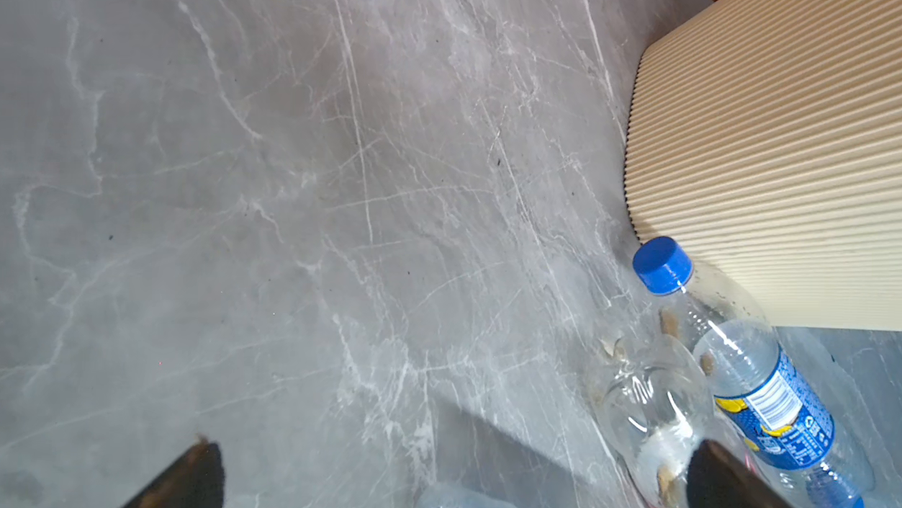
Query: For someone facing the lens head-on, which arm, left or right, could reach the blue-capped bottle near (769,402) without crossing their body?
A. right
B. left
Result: B. left
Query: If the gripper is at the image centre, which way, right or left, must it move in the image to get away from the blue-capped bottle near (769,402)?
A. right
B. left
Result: B. left
